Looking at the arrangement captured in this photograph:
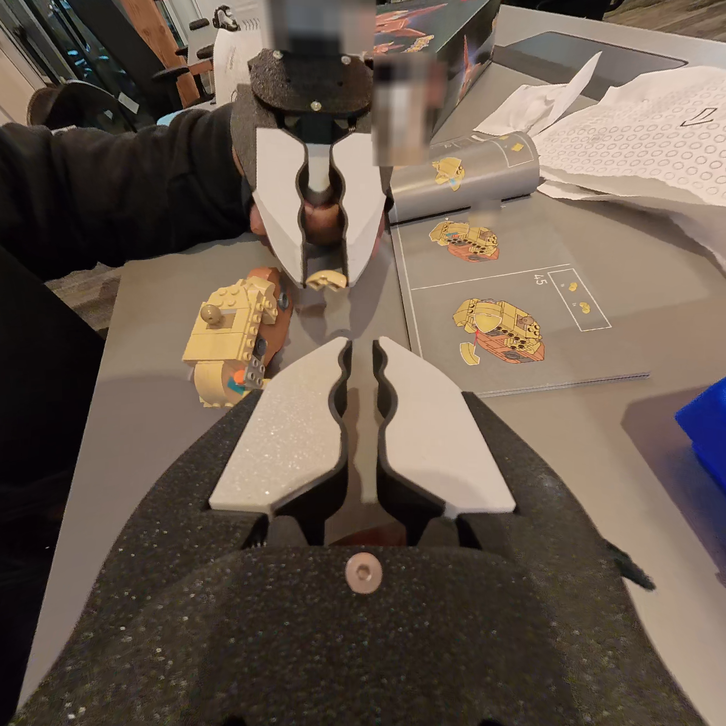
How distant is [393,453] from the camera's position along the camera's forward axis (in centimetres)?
7.5

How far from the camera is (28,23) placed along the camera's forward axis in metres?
1.099

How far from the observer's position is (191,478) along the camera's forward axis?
6.8 cm

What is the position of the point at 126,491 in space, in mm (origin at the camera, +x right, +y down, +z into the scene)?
(-144, 78, 185)

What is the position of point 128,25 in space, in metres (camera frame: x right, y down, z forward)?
(-1.271, -1.826, 1.650)

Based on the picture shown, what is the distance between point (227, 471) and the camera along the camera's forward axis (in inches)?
2.75

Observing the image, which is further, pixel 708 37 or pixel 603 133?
pixel 708 37

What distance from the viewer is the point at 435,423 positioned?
0.084 metres

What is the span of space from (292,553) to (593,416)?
0.575 ft

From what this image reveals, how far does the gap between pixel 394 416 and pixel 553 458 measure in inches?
4.59

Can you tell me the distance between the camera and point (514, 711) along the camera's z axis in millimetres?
38

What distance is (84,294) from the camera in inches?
71.40

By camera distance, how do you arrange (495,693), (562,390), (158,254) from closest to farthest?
(495,693) < (562,390) < (158,254)

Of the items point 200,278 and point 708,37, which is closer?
point 200,278

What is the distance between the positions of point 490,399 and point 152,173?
34.7 cm

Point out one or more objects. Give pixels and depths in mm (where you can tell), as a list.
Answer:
- booklet (511, 294): 214 mm
- printed box (432, 39)
- model (231, 334): 166 mm

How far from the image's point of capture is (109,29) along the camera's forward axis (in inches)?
59.43

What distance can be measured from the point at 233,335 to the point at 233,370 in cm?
1.9
